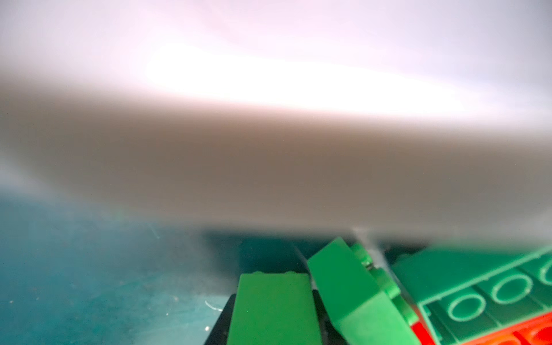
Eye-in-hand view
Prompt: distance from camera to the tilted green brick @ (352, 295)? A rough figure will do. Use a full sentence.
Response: From where the picture was taken, the tilted green brick @ (352, 295) is about 7 cm away.

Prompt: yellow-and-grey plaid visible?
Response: no

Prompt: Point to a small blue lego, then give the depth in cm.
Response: I don't see the small blue lego anywhere in the frame.

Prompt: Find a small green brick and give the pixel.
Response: (273, 308)

